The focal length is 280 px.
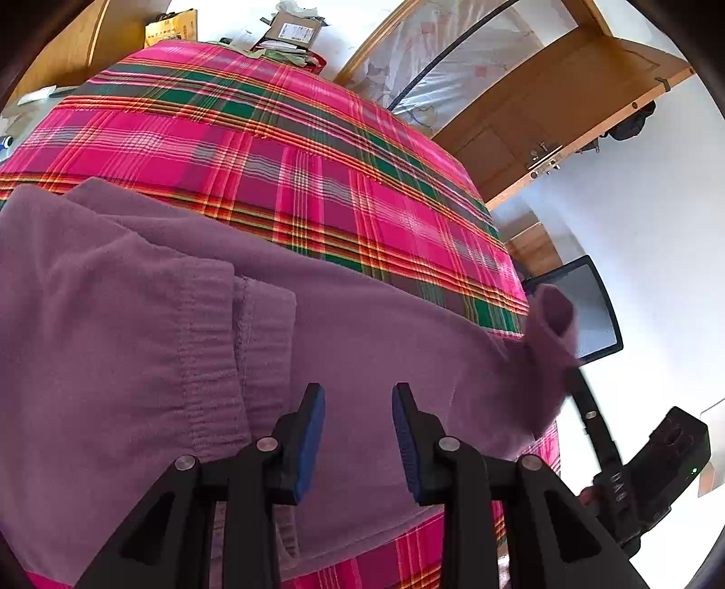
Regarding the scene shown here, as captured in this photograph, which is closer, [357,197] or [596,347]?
[357,197]

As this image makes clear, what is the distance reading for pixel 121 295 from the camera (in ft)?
0.285

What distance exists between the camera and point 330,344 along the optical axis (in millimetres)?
168

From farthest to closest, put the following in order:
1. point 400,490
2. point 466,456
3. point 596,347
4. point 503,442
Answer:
point 596,347 → point 503,442 → point 400,490 → point 466,456

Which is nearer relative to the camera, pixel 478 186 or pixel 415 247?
pixel 415 247

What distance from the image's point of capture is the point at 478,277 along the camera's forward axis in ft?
1.155

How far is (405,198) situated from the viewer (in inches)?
12.70

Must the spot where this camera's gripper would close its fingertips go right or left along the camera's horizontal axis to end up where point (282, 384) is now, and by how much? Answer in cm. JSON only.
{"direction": "left", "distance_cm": 3.7}

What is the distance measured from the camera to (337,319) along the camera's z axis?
6.92 inches

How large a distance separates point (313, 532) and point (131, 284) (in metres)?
0.151

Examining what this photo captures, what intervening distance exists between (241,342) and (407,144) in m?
0.477

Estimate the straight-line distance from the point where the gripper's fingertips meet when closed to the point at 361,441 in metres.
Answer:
0.046

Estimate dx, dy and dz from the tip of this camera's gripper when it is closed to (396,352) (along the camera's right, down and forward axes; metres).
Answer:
(0.027, -0.009, 0.066)

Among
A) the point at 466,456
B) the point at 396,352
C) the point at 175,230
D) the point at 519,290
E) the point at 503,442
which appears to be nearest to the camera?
the point at 466,456

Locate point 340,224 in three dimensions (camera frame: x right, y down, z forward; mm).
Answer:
(-17, -81, 233)

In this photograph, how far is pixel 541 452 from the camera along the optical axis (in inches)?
11.77

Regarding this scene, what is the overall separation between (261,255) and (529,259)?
1360 millimetres

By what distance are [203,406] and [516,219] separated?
5.145 ft

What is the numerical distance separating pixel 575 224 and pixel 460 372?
1.290 meters

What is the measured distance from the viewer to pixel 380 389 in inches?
6.99

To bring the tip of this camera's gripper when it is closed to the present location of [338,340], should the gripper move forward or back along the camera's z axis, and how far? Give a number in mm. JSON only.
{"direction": "forward", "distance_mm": 42}

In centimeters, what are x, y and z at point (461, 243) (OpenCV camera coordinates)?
(14.4, -10.3, 36.6)

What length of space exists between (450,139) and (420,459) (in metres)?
1.873

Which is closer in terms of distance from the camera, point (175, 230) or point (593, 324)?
point (175, 230)

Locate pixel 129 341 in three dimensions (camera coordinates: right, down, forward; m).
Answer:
(-0.097, 0.011, 0.087)

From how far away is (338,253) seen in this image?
0.218 m

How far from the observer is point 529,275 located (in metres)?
1.050
